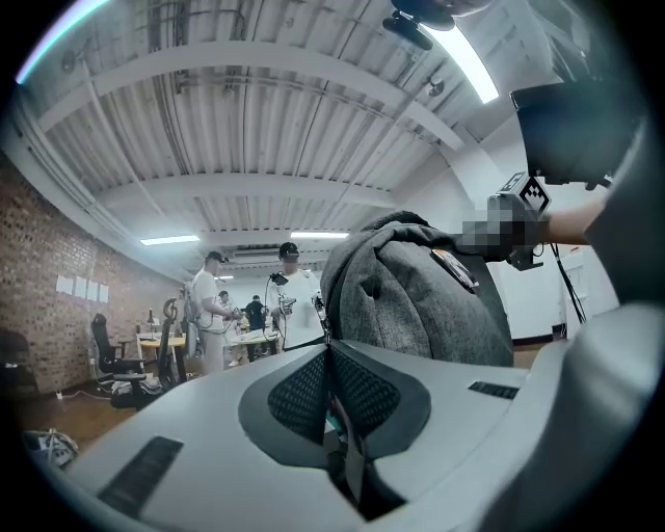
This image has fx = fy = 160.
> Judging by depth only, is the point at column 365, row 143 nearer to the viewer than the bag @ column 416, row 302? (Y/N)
N
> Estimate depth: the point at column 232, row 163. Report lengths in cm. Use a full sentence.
In camera coordinates, the point at column 232, row 163 has a depth of 170.1 centimeters.
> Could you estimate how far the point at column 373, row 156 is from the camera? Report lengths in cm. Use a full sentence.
From the lens, the point at column 373, row 156 is about 210.7 centimeters away.
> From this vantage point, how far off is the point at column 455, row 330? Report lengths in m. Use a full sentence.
The point at column 455, row 330 sits 0.098 meters from the camera.
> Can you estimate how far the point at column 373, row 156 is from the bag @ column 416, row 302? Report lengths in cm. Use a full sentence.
The distance separating the bag @ column 416, row 302 and the point at column 373, row 156 is roughly 267.9 centimeters.
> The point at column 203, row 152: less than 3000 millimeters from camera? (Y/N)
Y
